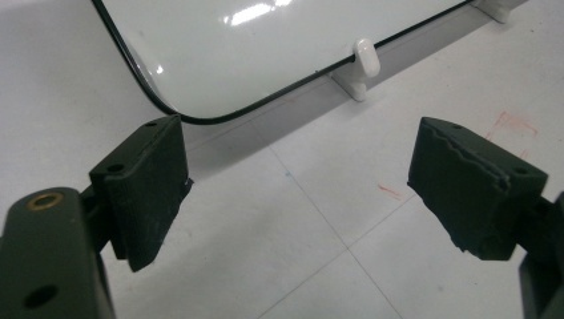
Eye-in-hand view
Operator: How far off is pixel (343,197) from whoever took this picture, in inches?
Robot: 6.3 in
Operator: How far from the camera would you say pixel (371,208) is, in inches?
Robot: 6.2 in
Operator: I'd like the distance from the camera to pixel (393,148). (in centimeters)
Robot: 17.8 cm
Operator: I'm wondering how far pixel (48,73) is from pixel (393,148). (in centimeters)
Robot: 22.1 cm
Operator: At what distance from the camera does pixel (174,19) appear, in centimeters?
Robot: 12.6 cm
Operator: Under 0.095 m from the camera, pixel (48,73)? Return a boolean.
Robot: False
